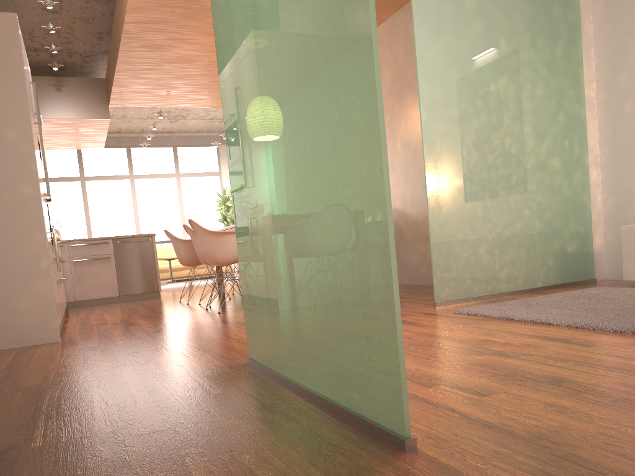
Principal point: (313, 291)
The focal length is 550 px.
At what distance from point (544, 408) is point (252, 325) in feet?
4.19

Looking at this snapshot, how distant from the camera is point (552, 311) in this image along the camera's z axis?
119 inches

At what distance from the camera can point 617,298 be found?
3.28 m

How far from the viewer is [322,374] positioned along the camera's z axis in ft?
5.65

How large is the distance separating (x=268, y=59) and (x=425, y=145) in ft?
7.08

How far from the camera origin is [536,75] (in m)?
4.14

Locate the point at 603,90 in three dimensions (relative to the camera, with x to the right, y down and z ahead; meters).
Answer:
(2.32, -1.61, 4.39)

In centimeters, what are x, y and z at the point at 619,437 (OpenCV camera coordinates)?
(70, 34, 125)

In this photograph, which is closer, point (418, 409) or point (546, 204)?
point (418, 409)

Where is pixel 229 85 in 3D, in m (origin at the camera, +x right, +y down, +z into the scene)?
(-0.35, -0.85, 2.27)

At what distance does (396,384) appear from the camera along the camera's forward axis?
1.31m

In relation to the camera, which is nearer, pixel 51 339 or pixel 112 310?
pixel 51 339

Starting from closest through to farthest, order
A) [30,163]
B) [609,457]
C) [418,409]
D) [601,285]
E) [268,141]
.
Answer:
[609,457]
[418,409]
[268,141]
[30,163]
[601,285]

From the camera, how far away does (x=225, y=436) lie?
1518mm

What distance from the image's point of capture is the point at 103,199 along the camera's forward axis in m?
12.0

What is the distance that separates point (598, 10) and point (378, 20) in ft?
7.15

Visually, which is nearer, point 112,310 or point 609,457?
point 609,457

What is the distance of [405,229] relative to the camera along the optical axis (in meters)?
5.89

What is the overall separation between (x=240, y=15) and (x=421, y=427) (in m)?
1.60

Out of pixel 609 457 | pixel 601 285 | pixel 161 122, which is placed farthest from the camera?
pixel 161 122

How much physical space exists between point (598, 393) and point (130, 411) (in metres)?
1.48

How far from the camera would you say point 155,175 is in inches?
489

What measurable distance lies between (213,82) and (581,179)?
4.89 metres
